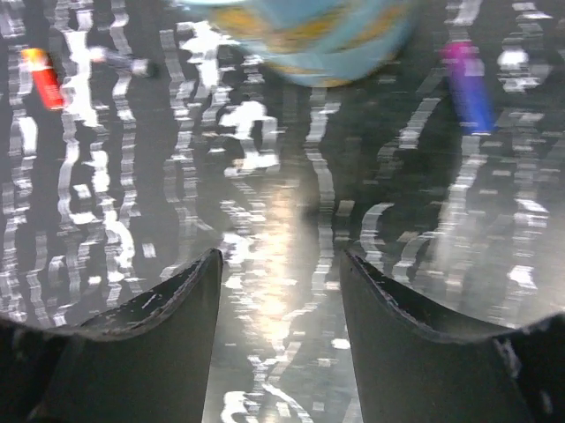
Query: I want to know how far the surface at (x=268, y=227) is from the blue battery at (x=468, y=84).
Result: 5.0 inches
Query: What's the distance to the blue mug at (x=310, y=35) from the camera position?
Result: 4.3 inches
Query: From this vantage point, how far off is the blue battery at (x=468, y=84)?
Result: 6.3 inches
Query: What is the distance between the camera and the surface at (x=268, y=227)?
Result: 8.3 inches
